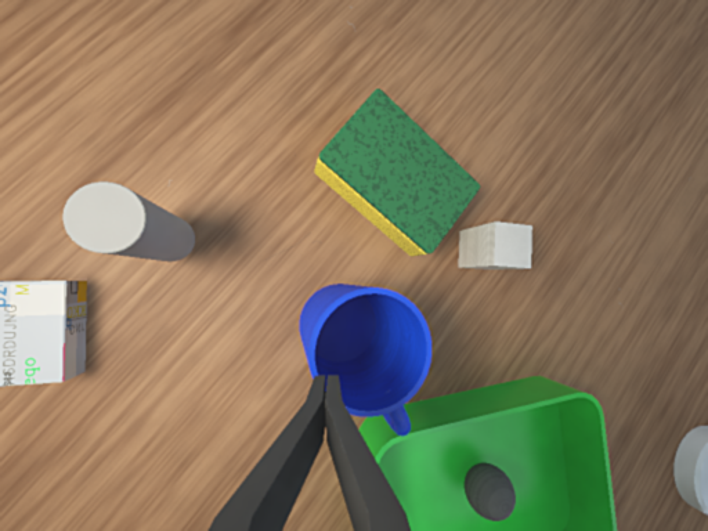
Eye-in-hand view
As shown by the wrist cam, the gripper reaches the cylinder in aim by moving up.
Getting the TCP in line with the box at (42, 331) takes 18.3 cm left and 0.2 cm up.
Laterally, the sponge at (396, 176) lies away from the gripper tips by 4.7 cm right.
Aligning the claw with the block at (495, 246) in the gripper frame takes 12.5 cm right and 4.4 cm up.
Depth aside, aligning with the tray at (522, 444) needs a move of 17.4 cm right and 14.8 cm down.
Point (371, 437) lies to the gripper's right.
